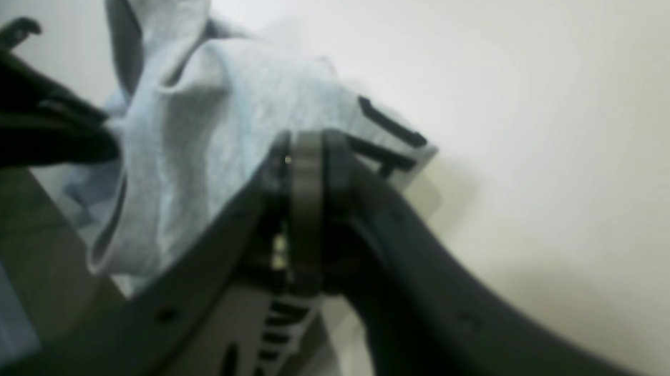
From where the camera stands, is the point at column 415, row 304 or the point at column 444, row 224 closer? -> It's the point at column 415, row 304.
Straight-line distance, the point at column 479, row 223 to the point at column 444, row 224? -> ~0.6 inches
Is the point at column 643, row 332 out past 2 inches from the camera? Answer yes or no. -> yes
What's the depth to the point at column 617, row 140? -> Its depth is about 6.5 inches.
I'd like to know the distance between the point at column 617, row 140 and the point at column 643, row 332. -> About 2.9 inches.
